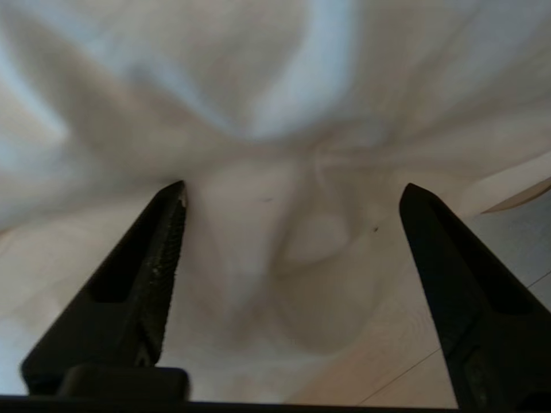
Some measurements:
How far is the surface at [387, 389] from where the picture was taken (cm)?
The surface at [387, 389] sits about 73.3 centimetres away.
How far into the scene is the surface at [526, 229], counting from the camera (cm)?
Around 54.1 centimetres.
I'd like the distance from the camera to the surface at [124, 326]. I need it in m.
Roughly 0.074 metres.
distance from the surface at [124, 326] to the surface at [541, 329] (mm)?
Looks like 86 millimetres.
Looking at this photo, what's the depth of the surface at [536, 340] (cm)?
Depth: 7.6 centimetres.
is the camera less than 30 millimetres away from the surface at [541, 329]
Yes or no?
no
